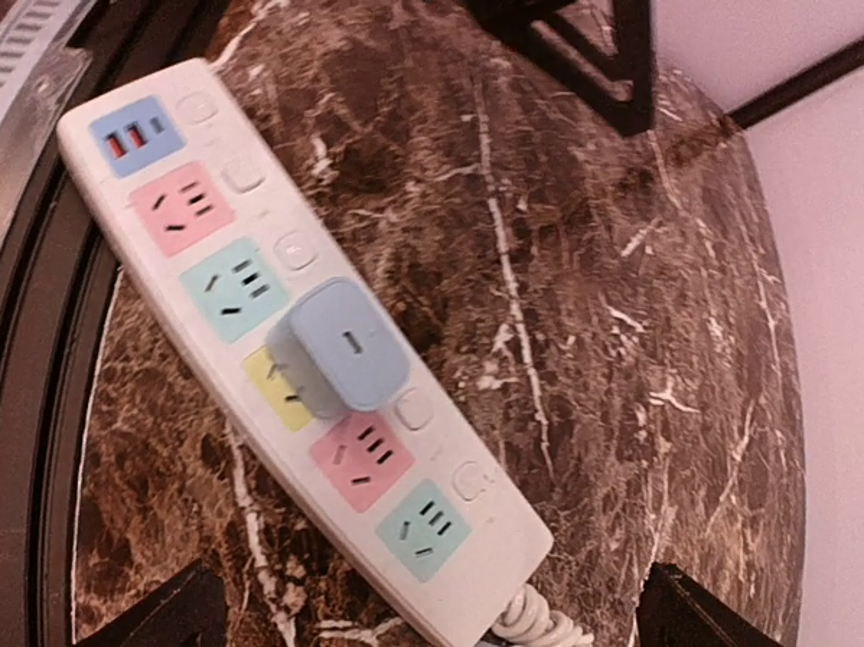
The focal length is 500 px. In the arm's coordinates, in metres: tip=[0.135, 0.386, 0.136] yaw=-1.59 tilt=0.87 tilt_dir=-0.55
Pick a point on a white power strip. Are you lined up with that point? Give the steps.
White power strip: at (238, 270)
Where the gripper would land if lowered vertically: (287, 535)
Error right in the image ≈ -0.034 m
Error up in the image ≈ 0.103 m
Image right, in the arm's axes = (cos(yaw), sin(yaw)) = (cos(-1.59), sin(-1.59)) = (-0.019, -1.000)
Image up, in the arm's axes = (-sin(yaw), cos(yaw)) = (1.000, -0.019)
Move = error right × image right + error up × image up = -0.034 × (-0.019, -1.000) + 0.103 × (1.000, -0.019) = (0.104, 0.032) m
Goal = tip + move = (0.135, 0.386) + (0.104, 0.032) = (0.239, 0.418) m
Length of the move = √(0.104² + 0.032²) = 0.109 m
Lined up (within 0.02 m)? 0.109 ≥ 0.02, so no
